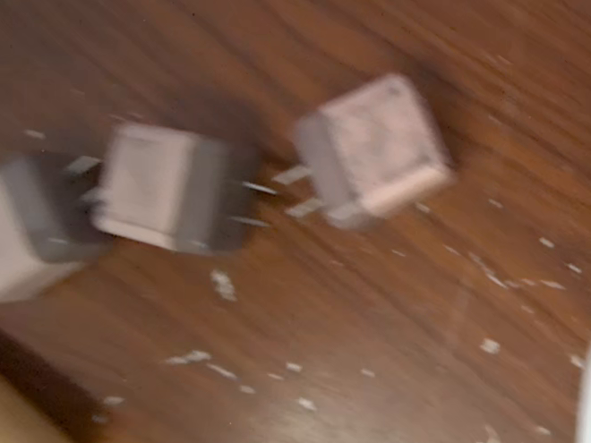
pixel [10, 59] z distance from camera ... 0.325 m
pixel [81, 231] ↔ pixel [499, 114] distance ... 0.170 m
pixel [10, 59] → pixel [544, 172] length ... 0.244 m
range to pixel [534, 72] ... 0.220 m
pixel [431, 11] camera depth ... 0.240 m
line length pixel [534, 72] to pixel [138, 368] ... 0.197 m
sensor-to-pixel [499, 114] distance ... 0.226 m
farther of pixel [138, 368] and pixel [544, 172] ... pixel [138, 368]
